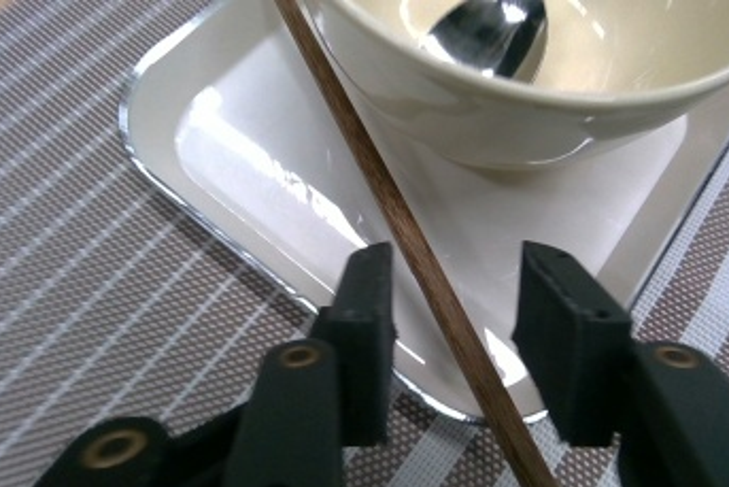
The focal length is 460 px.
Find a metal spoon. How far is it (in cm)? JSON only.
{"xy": [487, 32], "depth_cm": 12.8}
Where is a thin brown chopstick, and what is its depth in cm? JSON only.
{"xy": [413, 245], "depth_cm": 10.6}
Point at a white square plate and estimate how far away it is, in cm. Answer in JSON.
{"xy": [243, 160], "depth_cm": 14.4}
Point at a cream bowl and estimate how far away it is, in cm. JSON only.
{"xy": [560, 96], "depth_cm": 8.0}
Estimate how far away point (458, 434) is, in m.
0.13
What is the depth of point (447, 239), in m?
0.14
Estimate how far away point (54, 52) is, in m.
0.15
